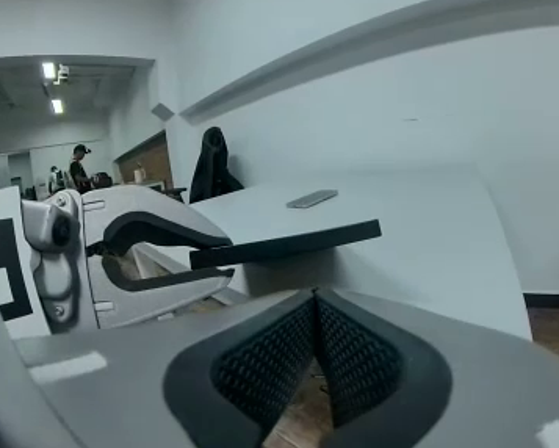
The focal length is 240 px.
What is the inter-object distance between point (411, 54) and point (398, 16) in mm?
185

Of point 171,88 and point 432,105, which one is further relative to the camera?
point 171,88

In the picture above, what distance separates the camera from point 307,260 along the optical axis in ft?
1.109

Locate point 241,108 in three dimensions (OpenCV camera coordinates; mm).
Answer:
(-320, -889, 1734)

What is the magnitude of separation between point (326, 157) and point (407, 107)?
1.816 ft

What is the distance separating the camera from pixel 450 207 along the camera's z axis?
40.0 cm

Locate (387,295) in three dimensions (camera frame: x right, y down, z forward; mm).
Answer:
(106, 76, 226)

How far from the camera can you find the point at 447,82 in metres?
0.742

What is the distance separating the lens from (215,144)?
1651mm

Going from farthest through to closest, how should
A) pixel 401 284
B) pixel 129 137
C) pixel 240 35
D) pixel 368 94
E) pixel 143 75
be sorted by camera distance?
pixel 129 137 > pixel 143 75 > pixel 240 35 > pixel 368 94 > pixel 401 284

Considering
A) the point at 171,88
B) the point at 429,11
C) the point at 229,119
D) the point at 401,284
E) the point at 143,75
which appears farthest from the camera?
the point at 143,75

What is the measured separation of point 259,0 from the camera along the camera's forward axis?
1104 mm

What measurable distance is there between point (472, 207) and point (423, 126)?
2.386 ft

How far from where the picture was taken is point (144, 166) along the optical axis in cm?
402.9

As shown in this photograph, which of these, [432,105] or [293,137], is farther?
[293,137]

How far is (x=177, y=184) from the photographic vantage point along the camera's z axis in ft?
8.627

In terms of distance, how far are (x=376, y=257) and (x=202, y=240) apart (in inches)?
8.78

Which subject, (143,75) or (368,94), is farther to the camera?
(143,75)

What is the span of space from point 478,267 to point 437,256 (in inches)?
2.17

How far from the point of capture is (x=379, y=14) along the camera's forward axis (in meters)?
0.706

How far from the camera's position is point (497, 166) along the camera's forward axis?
0.724m

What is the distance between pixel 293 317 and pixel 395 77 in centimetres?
119.5

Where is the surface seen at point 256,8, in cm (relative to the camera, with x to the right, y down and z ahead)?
(-20.9, -134.3, 114.2)
